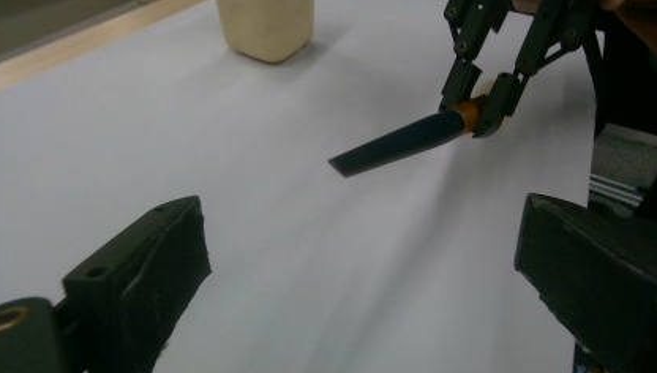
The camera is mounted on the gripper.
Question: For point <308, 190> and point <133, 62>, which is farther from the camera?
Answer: point <133, 62>

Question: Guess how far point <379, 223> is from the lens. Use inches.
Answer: 9.3

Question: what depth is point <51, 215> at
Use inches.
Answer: 9.0

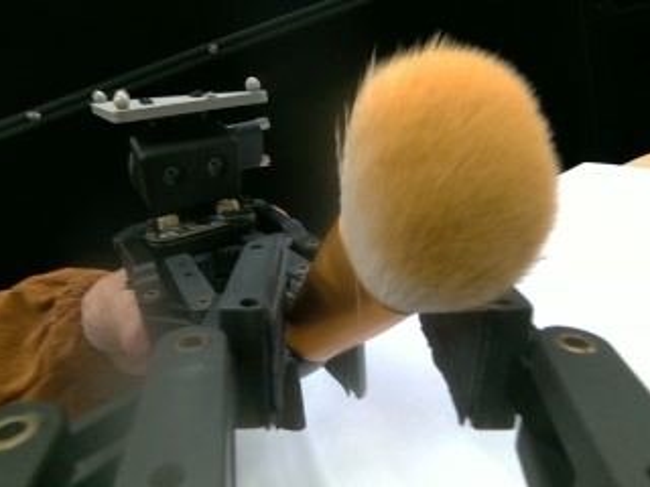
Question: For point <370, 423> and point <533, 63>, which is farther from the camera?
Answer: point <533, 63>

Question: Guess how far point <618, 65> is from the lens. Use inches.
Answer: 46.5

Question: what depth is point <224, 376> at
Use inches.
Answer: 2.4

